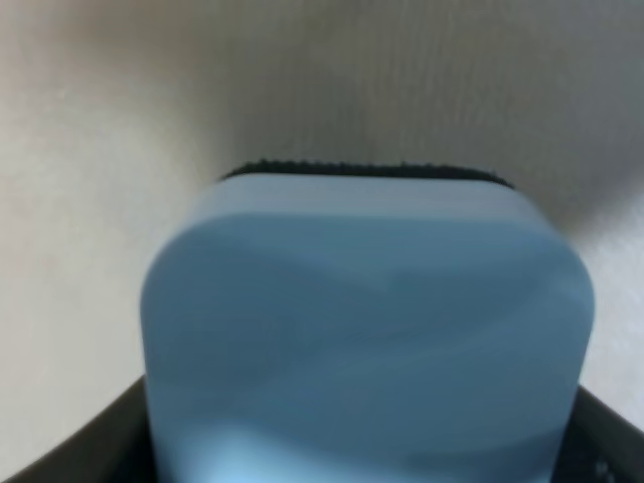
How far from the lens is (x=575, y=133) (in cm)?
9.4

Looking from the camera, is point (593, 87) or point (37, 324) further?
point (37, 324)

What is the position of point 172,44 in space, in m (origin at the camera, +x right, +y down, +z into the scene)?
(-0.023, -0.030, 0.094)

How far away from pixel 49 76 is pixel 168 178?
24 millimetres

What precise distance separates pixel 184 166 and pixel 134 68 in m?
0.02

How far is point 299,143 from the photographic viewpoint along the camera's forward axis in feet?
0.32

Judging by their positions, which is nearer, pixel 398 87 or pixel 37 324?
pixel 398 87

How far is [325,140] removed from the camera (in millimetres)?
98

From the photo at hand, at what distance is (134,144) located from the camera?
4.01 inches

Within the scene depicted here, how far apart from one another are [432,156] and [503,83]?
0.01m

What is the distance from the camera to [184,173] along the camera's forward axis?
103 millimetres

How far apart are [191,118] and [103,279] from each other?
3.6 cm

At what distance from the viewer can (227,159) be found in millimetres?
101

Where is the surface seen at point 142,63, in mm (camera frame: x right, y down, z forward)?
(-28, -27, 96)

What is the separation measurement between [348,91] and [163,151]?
0.03m

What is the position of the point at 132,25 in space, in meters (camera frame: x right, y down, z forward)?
(-0.029, -0.032, 0.094)

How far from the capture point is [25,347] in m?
0.12

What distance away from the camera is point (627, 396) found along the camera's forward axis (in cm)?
11.3

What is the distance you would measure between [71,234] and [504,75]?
0.08 meters

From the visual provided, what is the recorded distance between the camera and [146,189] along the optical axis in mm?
105
